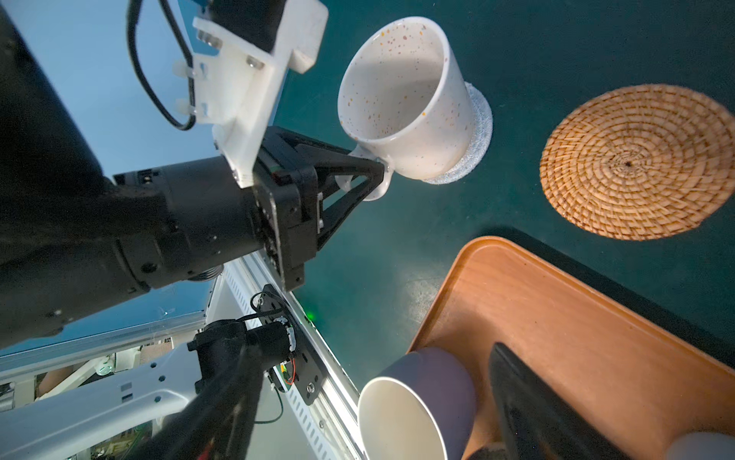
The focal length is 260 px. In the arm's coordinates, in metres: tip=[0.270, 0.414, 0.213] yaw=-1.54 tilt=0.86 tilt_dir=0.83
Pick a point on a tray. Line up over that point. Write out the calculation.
Tray: pixel (649, 390)
Where the gripper would land: (497, 283)
Offset right in the image ≈ 0.096 m
Offset up in the image ≈ -0.060 m
Image right, in the arm's axes = (cos(yaw), sin(yaw)) = (cos(-1.54), sin(-1.54)) = (0.031, -1.000)
Image up, in the arm's axes = (-sin(yaw), cos(yaw)) = (1.000, 0.031)
Move = offset right × image right + offset up × image up = 0.096 × (0.031, -1.000) + (-0.060) × (1.000, 0.031) = (-0.057, -0.098) m
New position = tip + move = (0.270, 0.414) + (-0.057, -0.098) = (0.213, 0.316) m
Distance to move = √((-0.057)² + (-0.098)²) = 0.113 m
Lined up before moving (within 0.02 m)? 0.113 ≥ 0.02, so no
